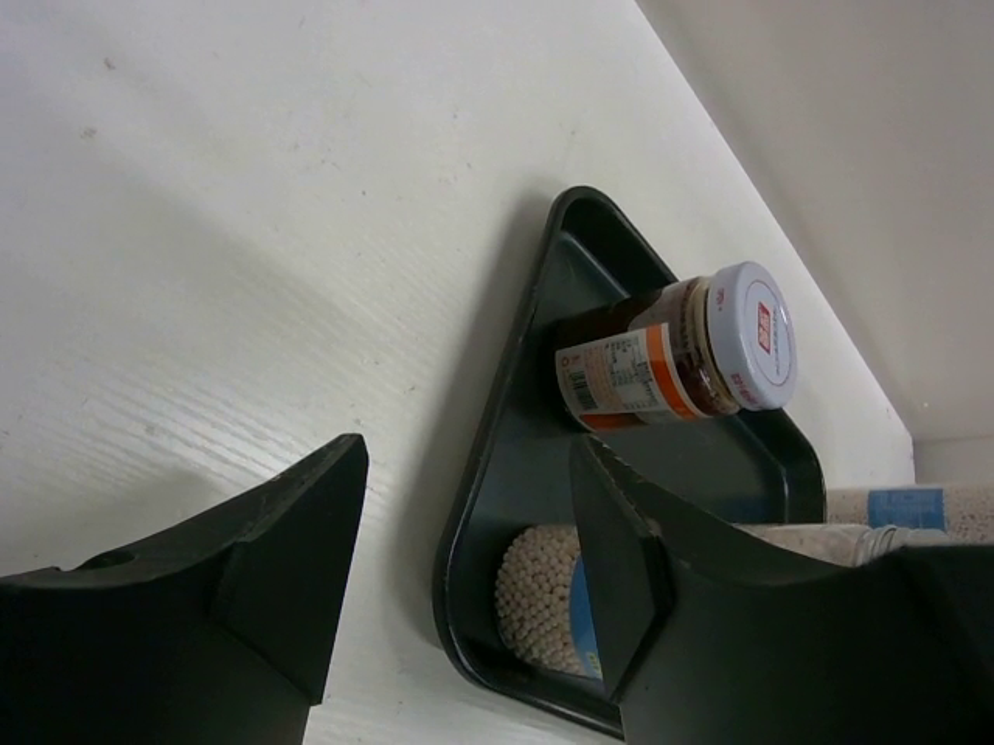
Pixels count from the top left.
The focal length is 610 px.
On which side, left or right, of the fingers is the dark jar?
right
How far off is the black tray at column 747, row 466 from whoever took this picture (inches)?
17.1
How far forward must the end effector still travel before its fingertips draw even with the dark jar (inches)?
3.1
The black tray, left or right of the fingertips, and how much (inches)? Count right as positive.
+7.6
